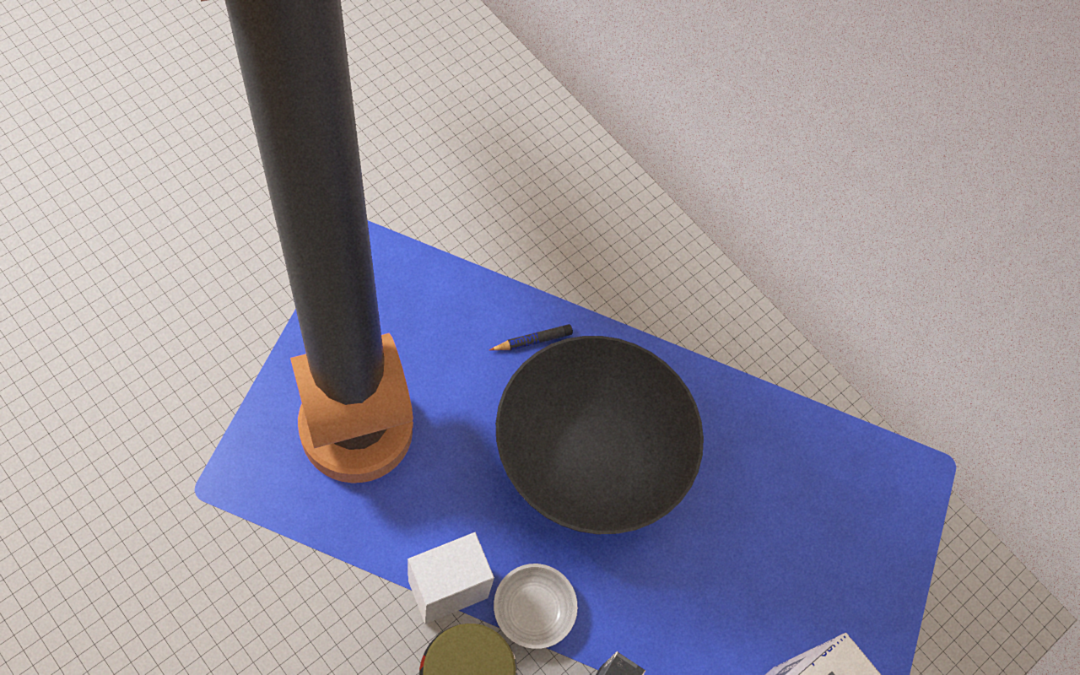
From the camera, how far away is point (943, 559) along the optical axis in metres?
1.07

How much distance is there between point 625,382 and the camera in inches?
42.35

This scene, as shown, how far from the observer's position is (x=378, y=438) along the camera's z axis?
101.0cm

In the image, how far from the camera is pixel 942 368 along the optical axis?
6.393ft

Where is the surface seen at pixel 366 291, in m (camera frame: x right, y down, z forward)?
(-0.132, -0.035, 0.815)

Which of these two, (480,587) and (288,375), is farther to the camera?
(288,375)

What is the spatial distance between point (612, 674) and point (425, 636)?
18.6 cm

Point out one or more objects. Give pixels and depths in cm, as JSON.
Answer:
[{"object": "box", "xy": [450, 577], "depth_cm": 91.8}]

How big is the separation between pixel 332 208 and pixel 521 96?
1.902ft

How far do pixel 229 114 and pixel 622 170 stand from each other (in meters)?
0.44

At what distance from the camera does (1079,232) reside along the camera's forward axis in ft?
6.93

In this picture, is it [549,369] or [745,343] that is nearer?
[549,369]

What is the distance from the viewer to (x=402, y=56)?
125.5cm

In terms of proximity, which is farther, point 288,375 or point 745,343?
point 745,343

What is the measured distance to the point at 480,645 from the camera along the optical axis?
844 millimetres

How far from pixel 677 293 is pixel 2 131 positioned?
0.75 meters

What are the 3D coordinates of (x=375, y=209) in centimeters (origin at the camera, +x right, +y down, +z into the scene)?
(-17.8, -13.9, 116.5)

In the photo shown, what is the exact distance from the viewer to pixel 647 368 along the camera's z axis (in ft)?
3.47
